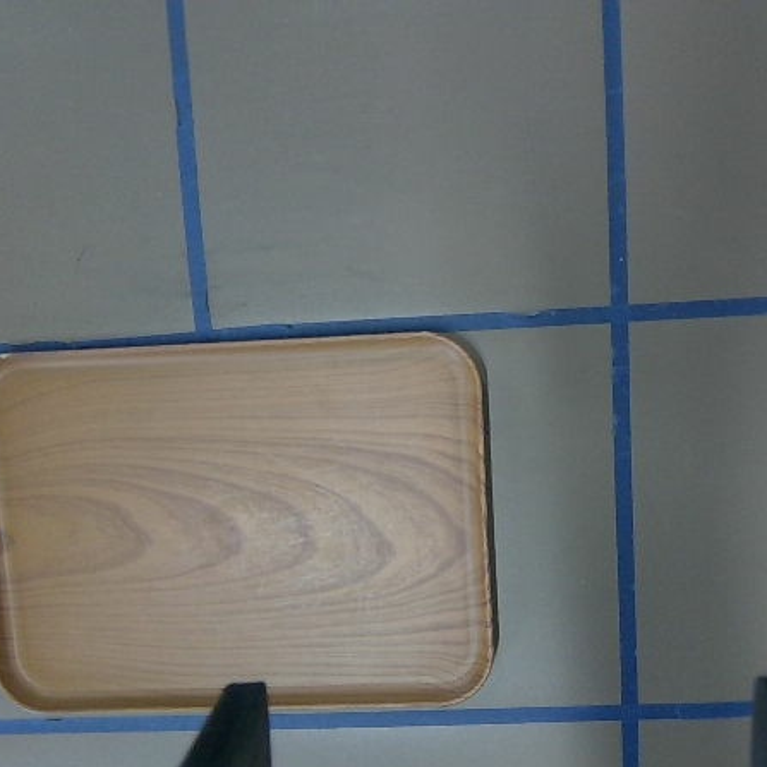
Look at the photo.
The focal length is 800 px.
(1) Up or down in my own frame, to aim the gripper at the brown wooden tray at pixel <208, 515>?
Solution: down
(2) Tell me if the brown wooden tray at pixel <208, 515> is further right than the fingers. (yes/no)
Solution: no
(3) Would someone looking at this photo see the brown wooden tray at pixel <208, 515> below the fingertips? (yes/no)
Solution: no
